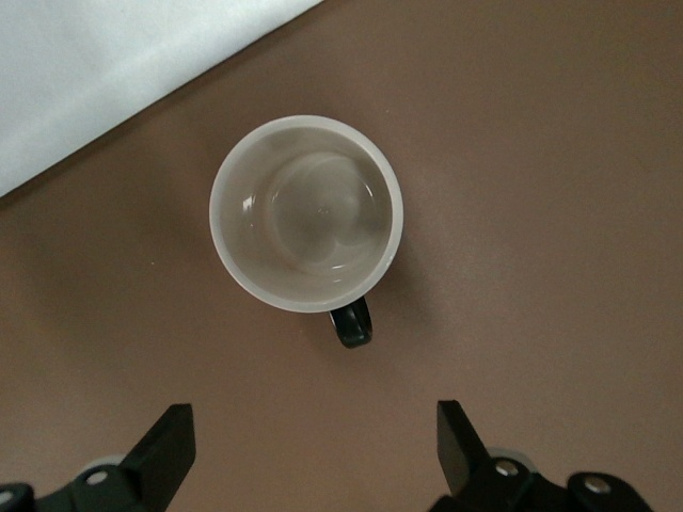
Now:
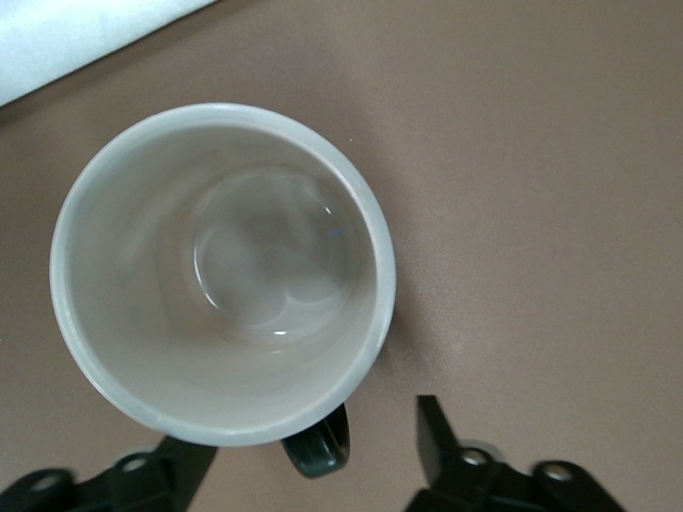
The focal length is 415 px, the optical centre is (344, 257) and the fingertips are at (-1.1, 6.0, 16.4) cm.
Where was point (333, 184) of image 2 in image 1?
[366, 160]
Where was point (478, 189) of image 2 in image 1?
[472, 149]
